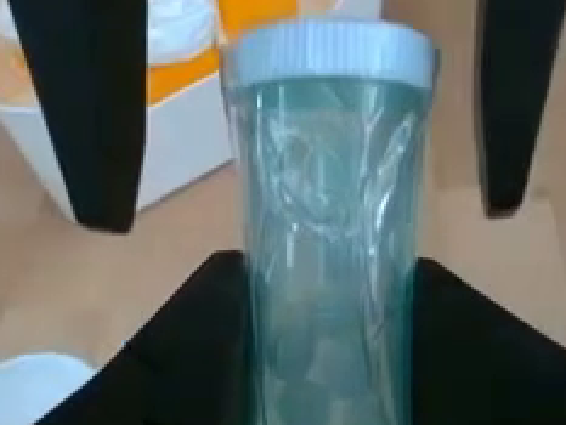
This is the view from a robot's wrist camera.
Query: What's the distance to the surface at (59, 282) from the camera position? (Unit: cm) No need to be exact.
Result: 35 centimeters.
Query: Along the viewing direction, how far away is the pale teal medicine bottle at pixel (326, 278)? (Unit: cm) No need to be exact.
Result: 9 centimeters.
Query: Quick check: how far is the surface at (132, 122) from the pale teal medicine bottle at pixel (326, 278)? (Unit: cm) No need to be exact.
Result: 4 centimeters.
